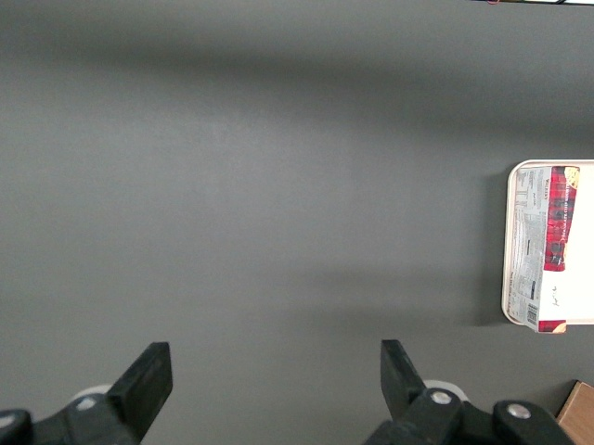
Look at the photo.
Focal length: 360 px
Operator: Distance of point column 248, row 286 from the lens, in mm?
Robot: The camera is 579mm from point column 248, row 286.
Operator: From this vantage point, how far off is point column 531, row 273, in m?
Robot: About 0.529m from the camera.
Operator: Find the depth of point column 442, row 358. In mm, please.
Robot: About 603mm from the camera.
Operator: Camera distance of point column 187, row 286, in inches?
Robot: About 22.7in from the camera.
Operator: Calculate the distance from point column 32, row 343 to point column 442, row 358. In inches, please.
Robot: Around 26.6in.
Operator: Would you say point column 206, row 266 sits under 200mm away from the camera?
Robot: no
